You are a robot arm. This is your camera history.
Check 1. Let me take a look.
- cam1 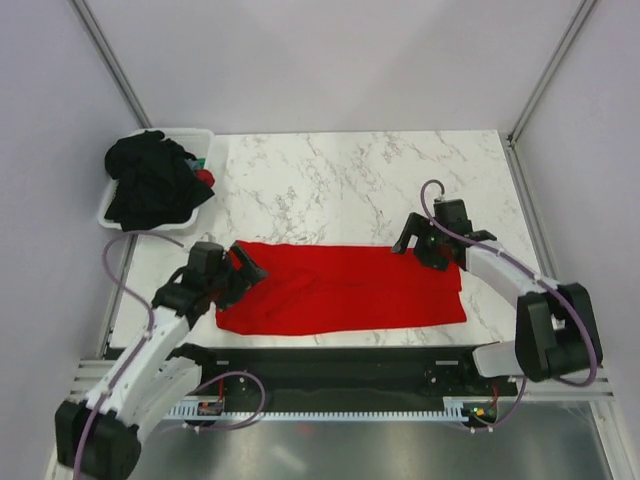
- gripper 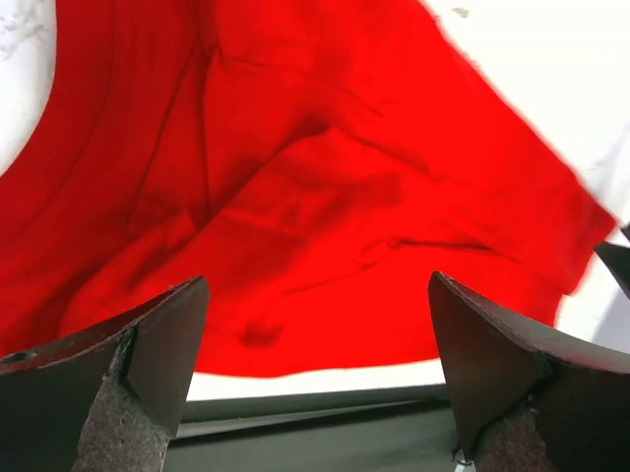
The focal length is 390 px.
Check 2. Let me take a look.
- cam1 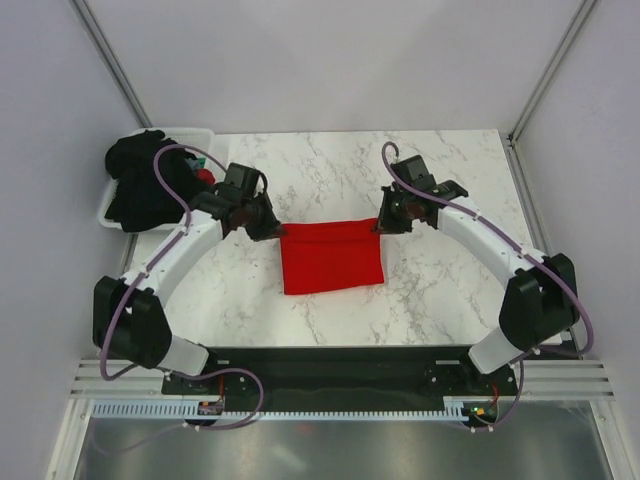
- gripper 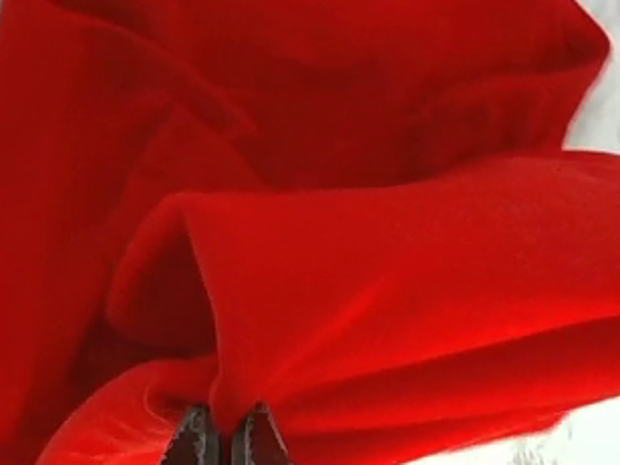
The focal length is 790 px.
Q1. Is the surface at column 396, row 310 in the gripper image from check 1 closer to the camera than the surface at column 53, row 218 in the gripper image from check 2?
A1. no

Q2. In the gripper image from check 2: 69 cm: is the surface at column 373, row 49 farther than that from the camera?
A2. no

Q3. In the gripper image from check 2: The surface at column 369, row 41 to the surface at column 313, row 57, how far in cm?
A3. 2.4

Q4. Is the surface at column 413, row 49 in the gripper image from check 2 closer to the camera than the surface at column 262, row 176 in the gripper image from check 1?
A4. no

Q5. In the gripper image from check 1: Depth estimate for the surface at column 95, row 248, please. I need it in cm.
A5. 18.0

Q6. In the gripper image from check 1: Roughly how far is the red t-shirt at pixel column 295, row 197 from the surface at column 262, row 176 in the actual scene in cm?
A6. 2.6

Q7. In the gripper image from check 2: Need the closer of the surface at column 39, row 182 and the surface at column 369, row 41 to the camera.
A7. surface at column 39, row 182

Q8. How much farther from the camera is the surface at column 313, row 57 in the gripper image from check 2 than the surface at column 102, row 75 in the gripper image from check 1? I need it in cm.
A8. 12.9

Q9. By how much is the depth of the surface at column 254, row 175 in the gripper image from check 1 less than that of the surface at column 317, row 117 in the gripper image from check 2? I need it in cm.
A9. 8.4

